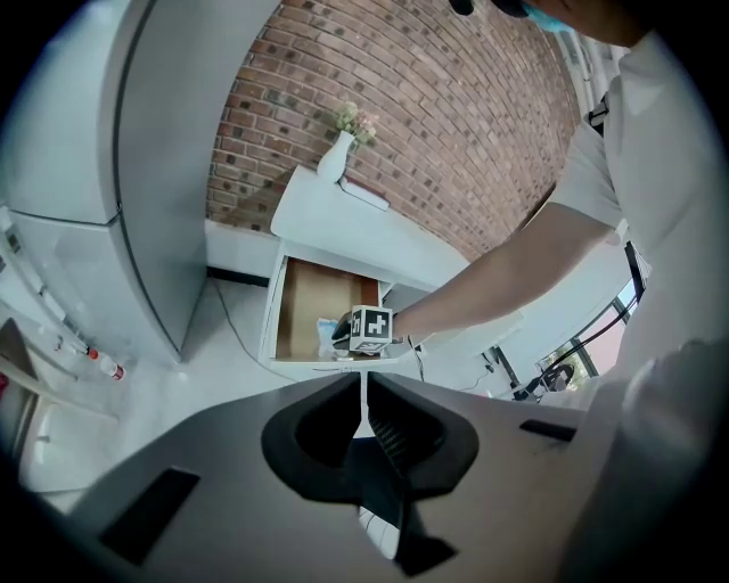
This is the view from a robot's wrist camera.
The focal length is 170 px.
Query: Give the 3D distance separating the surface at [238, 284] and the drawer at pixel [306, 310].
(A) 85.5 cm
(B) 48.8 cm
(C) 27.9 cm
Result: A
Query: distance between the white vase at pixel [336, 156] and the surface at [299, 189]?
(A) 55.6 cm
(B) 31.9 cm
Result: B
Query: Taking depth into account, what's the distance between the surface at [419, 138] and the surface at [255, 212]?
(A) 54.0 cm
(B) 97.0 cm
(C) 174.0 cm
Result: B
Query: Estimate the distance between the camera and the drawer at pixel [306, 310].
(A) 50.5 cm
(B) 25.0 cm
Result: A
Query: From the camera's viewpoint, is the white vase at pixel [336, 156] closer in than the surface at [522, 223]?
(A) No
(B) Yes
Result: B
